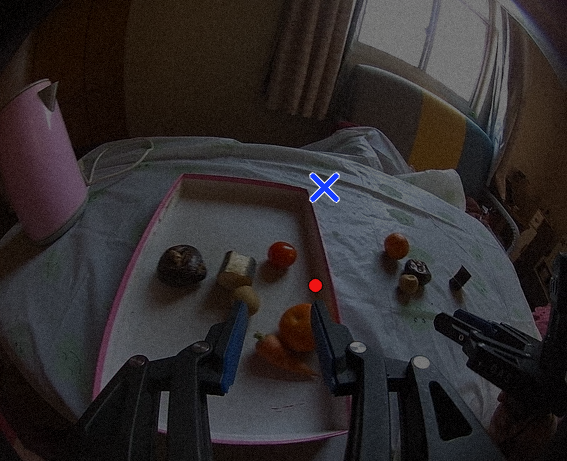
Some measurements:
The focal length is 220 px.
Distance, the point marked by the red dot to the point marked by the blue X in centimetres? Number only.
21.7
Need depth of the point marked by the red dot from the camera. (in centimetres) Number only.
22.6
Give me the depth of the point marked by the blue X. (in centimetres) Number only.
37.7
